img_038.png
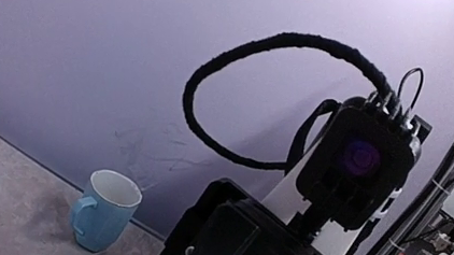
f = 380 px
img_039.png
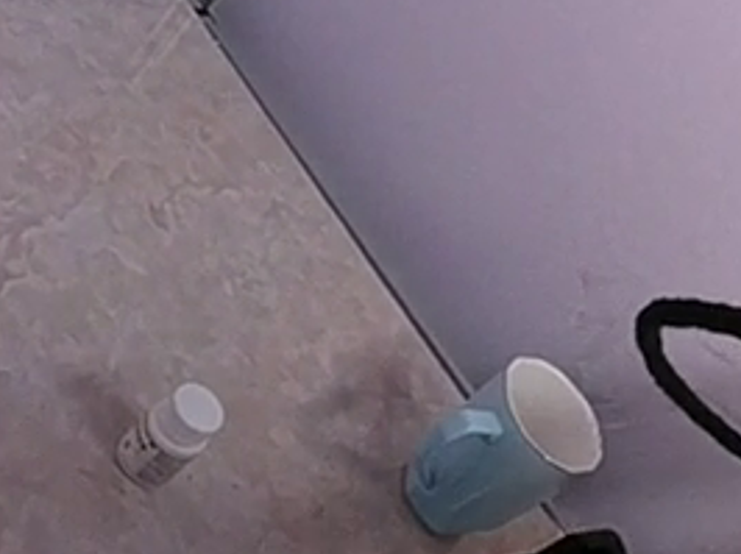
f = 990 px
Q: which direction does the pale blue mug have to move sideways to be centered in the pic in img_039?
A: left
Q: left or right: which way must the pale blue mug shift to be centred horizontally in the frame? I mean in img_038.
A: right
